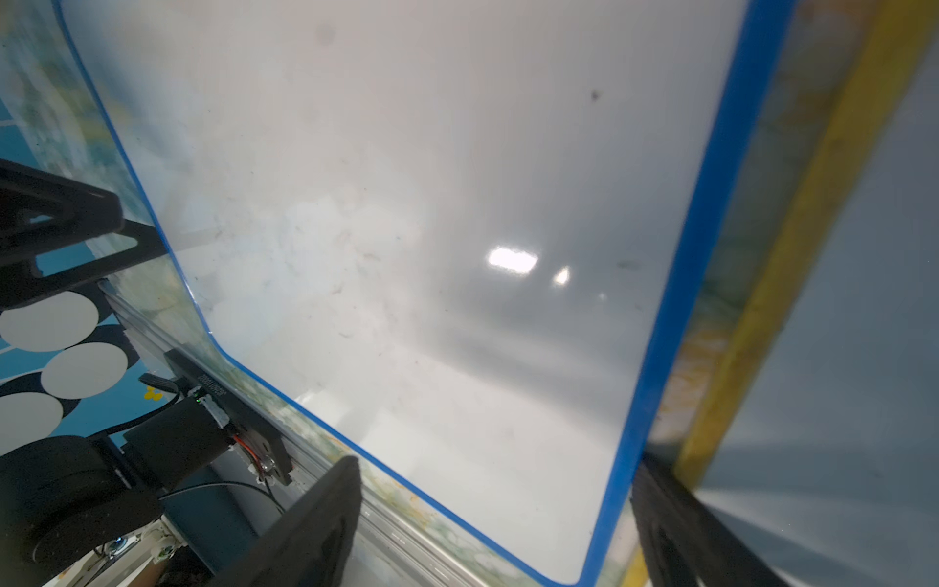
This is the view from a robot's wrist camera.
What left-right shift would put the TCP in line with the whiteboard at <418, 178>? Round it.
Left 2 cm.
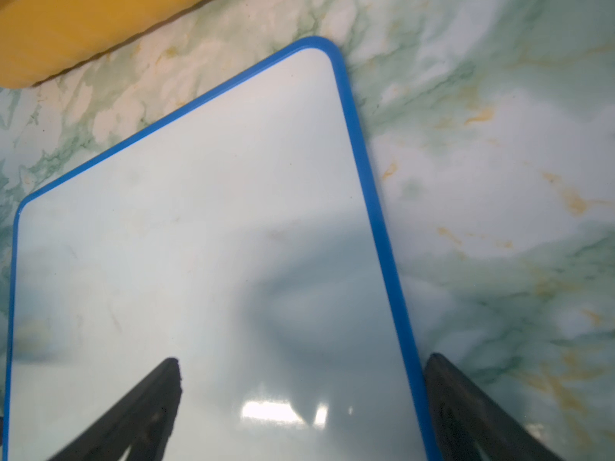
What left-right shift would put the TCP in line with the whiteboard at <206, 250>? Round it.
Left 5 cm.
